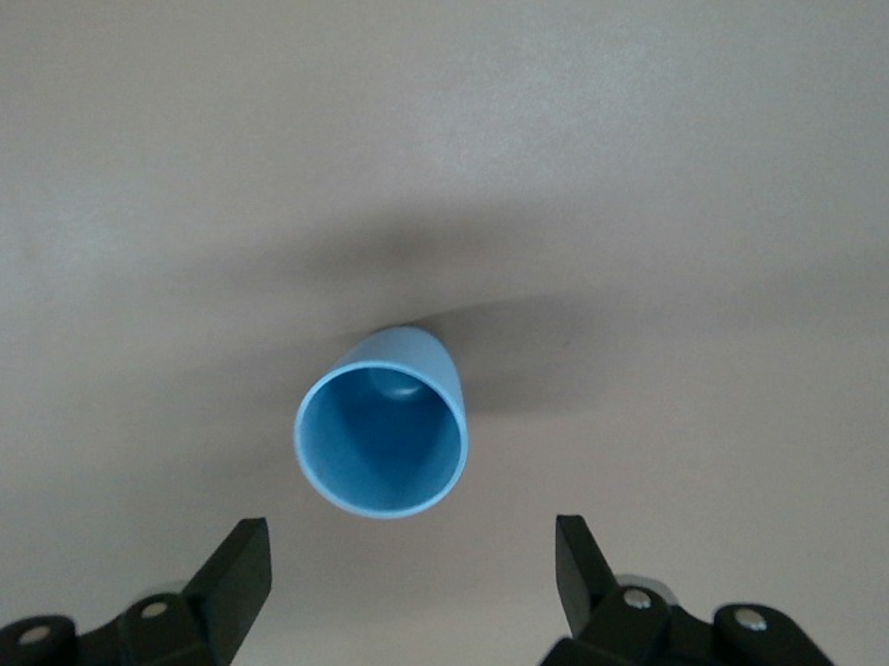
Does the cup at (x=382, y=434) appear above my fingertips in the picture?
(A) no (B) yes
(B) yes
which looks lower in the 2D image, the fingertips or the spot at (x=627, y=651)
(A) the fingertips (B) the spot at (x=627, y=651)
(B) the spot at (x=627, y=651)
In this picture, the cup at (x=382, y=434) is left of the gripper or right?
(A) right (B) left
(B) left
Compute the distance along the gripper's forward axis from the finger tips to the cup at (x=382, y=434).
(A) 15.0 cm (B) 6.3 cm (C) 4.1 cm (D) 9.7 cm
(A) 15.0 cm
